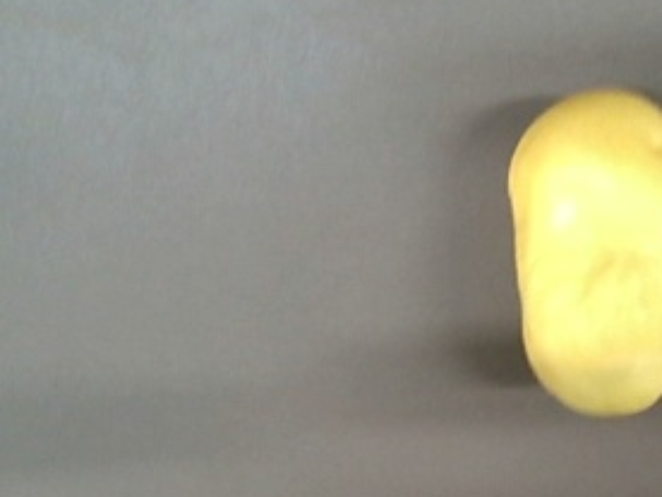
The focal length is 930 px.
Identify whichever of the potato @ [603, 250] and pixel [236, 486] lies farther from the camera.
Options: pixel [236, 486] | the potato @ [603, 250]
pixel [236, 486]
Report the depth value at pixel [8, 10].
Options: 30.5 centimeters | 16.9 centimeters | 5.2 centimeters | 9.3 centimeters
30.5 centimeters
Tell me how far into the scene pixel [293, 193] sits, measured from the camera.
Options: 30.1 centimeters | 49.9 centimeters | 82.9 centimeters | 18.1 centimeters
30.1 centimeters
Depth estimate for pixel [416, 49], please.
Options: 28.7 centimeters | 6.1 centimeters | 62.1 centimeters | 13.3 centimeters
28.7 centimeters
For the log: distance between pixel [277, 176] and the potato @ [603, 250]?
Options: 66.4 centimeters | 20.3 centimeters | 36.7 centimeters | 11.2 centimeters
11.2 centimeters
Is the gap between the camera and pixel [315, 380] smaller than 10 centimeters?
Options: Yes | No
No
